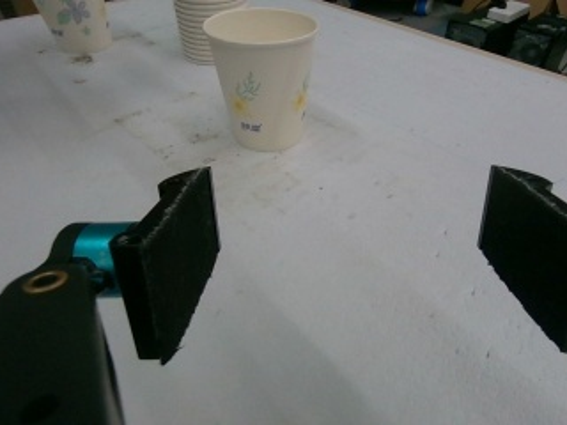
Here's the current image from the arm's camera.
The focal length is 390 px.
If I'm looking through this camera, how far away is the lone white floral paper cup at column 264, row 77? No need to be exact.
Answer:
9 inches
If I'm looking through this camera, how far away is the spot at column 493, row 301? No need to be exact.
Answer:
7 inches
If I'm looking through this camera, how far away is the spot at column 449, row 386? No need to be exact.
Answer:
6 inches
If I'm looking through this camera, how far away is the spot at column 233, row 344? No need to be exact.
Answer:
7 inches
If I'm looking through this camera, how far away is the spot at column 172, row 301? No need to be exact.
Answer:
3 inches
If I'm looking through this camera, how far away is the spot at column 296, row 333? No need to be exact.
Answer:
7 inches
